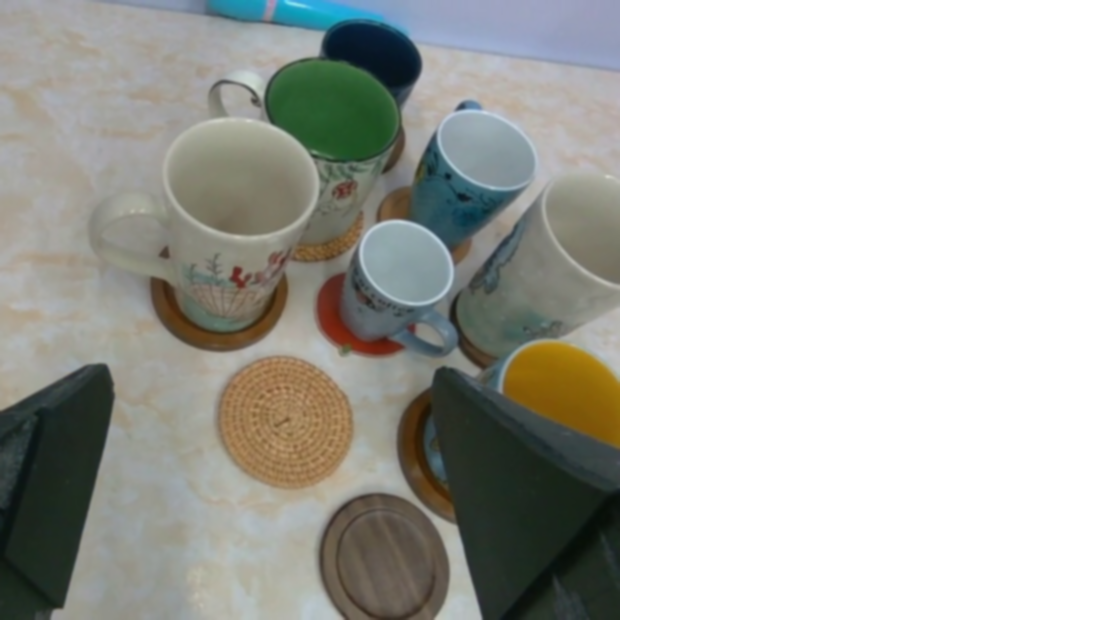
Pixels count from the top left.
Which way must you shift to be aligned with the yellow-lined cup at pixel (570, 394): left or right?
Right

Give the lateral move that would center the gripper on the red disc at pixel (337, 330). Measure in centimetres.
5.7 cm right

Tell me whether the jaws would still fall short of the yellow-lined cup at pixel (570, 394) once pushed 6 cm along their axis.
Yes

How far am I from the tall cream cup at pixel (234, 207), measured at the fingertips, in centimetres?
26.7 cm

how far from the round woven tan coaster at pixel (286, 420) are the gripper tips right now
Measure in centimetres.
26.8 cm

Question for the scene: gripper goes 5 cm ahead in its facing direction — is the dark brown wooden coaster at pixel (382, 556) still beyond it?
No

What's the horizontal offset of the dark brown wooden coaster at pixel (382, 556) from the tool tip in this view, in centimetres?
7.8 cm right

